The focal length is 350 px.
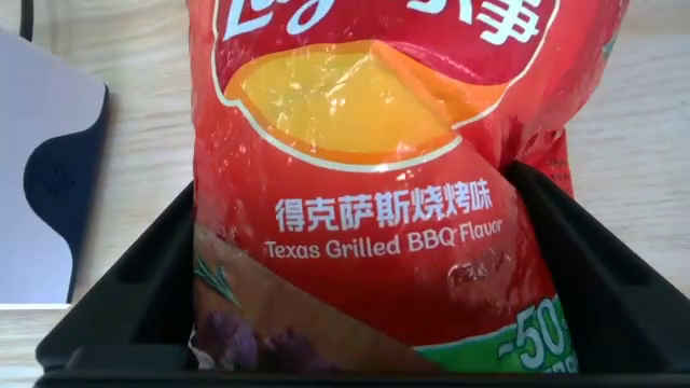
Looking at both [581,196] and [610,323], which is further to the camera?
[581,196]

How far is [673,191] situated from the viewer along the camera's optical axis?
0.126m

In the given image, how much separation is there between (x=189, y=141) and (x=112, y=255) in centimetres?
6.7

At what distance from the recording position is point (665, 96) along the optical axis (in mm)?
129

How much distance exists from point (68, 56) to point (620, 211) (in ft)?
0.887

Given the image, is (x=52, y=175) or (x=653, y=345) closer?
(x=653, y=345)

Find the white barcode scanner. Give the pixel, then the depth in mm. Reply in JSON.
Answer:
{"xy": [38, 183], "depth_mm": 138}

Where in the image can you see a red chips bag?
(367, 162)

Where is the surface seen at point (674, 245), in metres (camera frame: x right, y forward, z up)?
(0.120, 0.124, -0.018)

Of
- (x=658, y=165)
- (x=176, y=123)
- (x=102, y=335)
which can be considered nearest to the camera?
(x=102, y=335)

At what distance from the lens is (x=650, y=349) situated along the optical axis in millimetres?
65

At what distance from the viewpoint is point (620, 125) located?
0.431 feet

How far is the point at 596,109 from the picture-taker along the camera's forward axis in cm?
13.4

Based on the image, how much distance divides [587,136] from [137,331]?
0.158 m

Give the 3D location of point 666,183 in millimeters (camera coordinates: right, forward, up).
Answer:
(119, 126, 4)

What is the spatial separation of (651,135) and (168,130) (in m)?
0.201

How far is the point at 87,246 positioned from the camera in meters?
0.167

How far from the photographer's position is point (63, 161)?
0.148 m

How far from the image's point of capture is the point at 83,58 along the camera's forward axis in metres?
0.183
